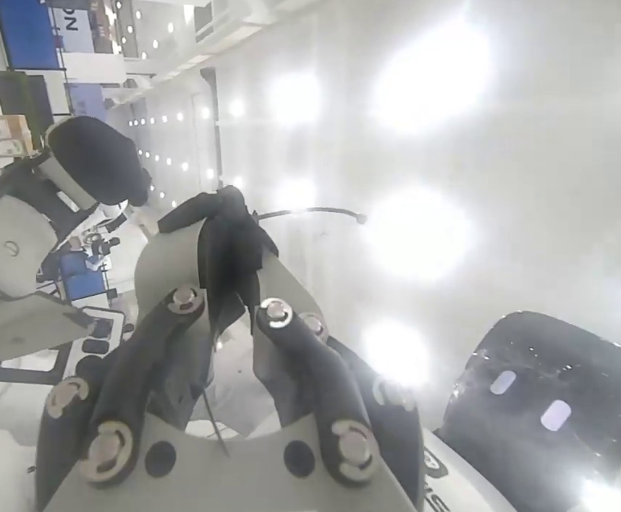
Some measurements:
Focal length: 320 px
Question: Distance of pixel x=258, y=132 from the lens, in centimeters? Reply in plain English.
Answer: The distance from the camera to pixel x=258, y=132 is 570.9 centimeters.

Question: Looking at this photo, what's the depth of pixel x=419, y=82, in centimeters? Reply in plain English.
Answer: The distance from the camera to pixel x=419, y=82 is 411.9 centimeters.

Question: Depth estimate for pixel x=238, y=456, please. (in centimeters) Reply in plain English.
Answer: In camera coordinates, pixel x=238, y=456 has a depth of 6.4 centimeters.

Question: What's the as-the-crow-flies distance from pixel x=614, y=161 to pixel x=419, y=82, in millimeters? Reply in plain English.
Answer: The vector from pixel x=614, y=161 to pixel x=419, y=82 has a length of 1936 millimeters.

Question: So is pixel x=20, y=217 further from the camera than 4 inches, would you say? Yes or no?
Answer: Yes

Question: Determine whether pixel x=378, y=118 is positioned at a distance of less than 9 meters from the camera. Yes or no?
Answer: Yes

